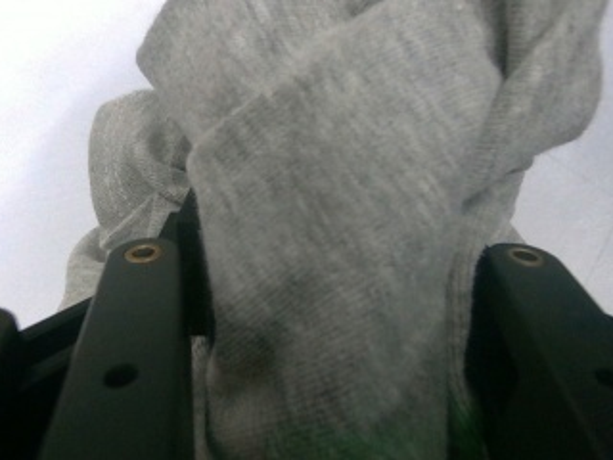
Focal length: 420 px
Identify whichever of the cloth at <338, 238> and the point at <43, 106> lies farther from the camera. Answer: point at <43, 106>
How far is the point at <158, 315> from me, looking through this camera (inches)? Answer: 2.5
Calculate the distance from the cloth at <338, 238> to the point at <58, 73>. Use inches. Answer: 8.7
